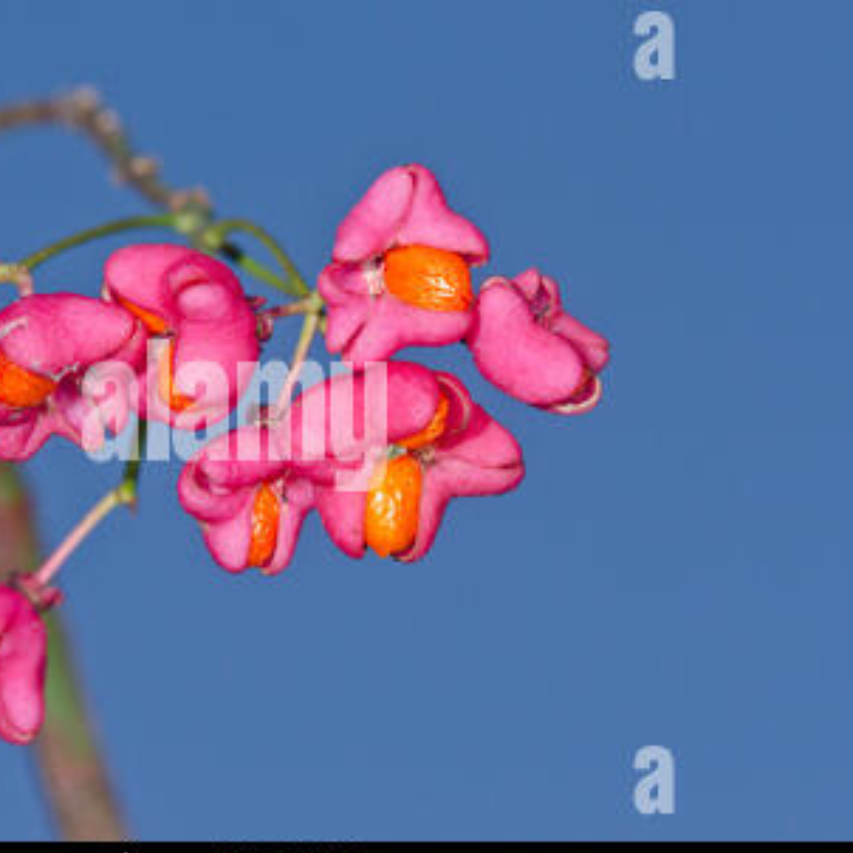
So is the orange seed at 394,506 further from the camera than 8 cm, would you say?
Yes.
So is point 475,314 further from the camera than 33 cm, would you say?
No.
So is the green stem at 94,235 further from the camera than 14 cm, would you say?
Yes.
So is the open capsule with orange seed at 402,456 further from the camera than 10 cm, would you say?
Yes.
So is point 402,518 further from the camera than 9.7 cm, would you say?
Yes.
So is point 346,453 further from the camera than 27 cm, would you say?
No.
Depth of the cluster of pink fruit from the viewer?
20.7 cm.
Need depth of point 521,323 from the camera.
21.0 cm.
